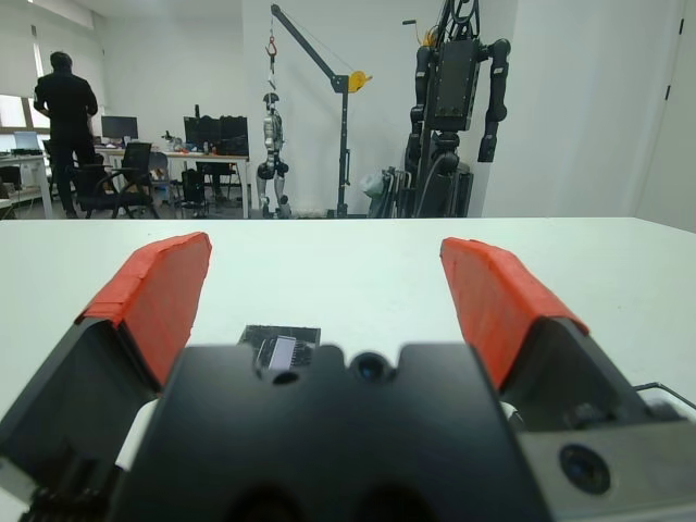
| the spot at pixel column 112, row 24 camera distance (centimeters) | 335 |
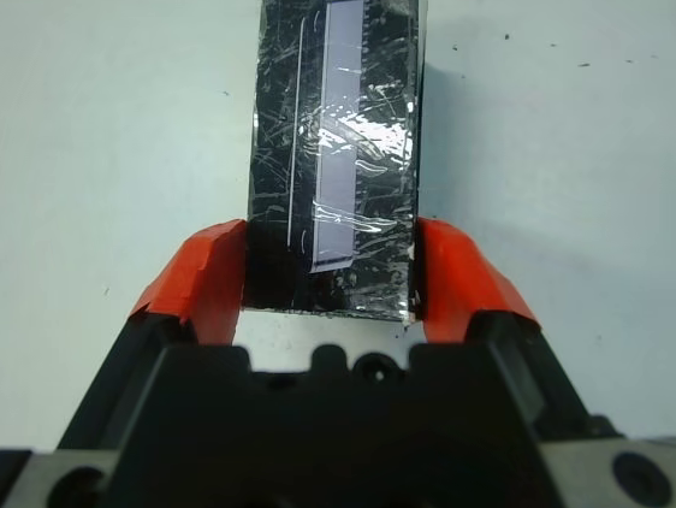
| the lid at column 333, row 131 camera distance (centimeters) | 11 |
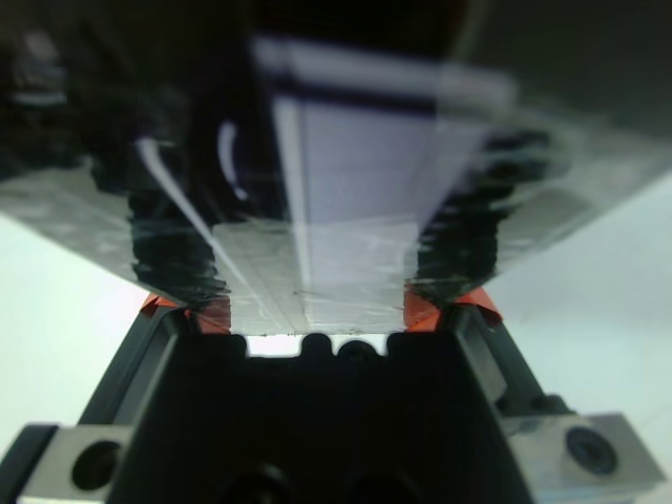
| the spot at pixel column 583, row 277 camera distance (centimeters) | 14 |
